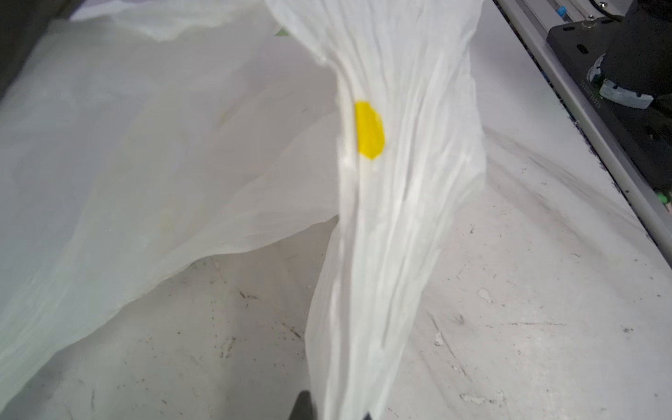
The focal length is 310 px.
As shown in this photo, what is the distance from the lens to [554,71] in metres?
0.315

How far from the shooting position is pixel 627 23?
247 mm

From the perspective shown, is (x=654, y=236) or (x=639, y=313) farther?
(x=654, y=236)

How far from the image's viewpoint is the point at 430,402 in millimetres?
170

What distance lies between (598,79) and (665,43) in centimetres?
5.1

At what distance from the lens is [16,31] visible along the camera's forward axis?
0.281ft

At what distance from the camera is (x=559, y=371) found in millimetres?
170

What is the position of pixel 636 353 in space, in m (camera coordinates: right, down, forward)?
(0.164, 0.073, 0.170)

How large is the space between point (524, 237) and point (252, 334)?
0.647ft

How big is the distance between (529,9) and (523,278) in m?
0.334

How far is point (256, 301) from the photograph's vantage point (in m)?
0.222

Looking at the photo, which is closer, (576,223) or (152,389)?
(152,389)

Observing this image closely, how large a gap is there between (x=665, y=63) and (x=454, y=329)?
9.32 inches

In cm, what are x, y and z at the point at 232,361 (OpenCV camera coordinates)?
(-6.8, 9.3, 20.0)

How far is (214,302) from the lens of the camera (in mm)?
227

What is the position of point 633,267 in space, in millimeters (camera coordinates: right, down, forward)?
(185, 34, 197)

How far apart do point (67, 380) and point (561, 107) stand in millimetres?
438

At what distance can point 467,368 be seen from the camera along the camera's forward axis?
6.98 inches

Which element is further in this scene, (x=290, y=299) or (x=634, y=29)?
(x=634, y=29)

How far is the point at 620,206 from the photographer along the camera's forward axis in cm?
22.1

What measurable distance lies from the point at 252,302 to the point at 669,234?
0.922 ft

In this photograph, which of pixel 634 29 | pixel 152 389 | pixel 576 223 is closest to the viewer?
pixel 152 389

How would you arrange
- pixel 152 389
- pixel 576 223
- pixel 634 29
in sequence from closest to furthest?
1. pixel 152 389
2. pixel 576 223
3. pixel 634 29
